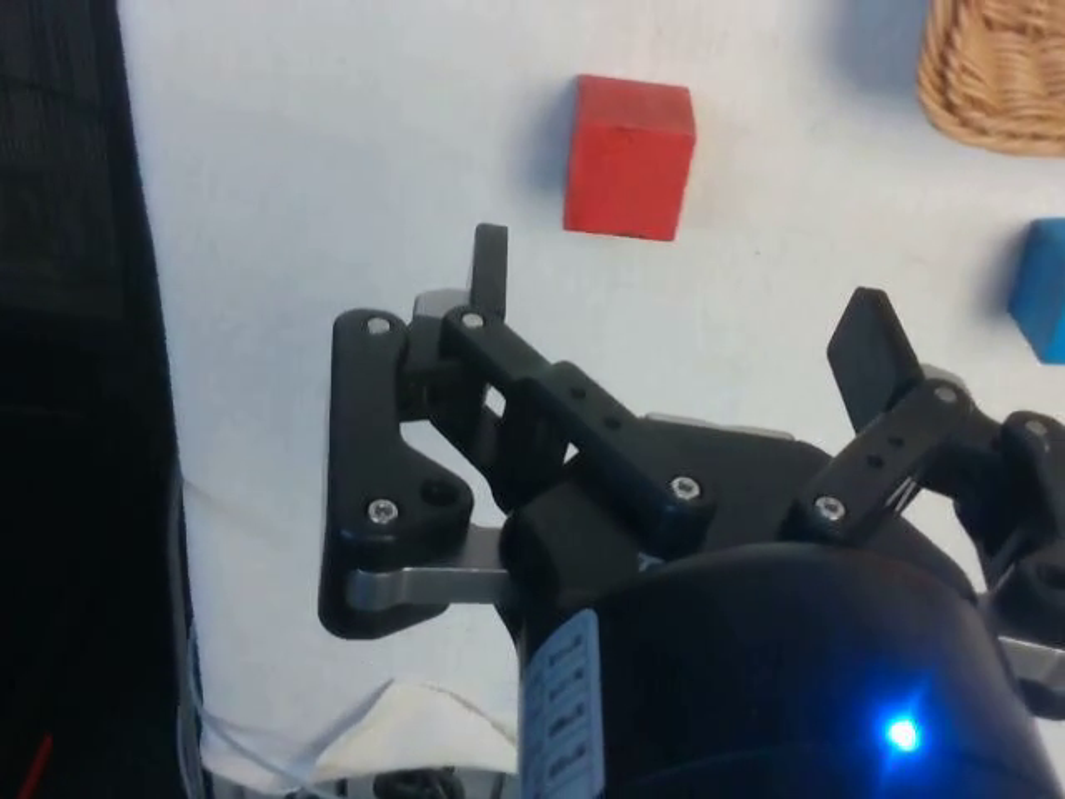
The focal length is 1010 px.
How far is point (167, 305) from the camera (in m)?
0.525
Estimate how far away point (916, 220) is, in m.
0.481
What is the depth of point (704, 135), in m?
0.458
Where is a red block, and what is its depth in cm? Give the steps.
Location: (634, 132)
Opposite edges: (622, 236), (639, 82)
Span in the image = sqrt((639 - 622)^2 + (236 - 82)^2) = 155 px
Physical span ≈ 6.6 cm
Distance = focal length * physical span / span in the image = 1010 * 6.6 / 155 = 43.0 cm
